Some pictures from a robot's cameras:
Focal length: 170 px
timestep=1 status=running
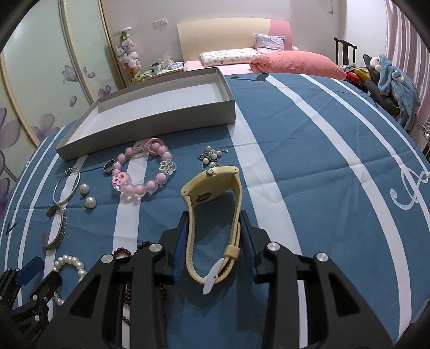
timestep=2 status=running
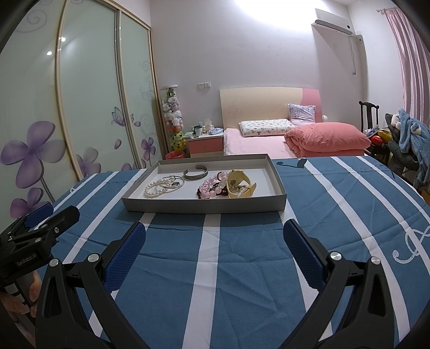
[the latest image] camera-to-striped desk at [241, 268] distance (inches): 7.3
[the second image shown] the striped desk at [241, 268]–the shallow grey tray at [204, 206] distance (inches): 5.2
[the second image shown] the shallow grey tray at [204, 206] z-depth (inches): 11.3
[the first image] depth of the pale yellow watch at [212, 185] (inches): 4.8
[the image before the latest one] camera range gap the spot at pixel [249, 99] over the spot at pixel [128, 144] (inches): 1.8
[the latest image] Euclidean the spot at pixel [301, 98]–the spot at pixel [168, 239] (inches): 95.4
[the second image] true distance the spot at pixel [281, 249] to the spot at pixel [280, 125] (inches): 73.3
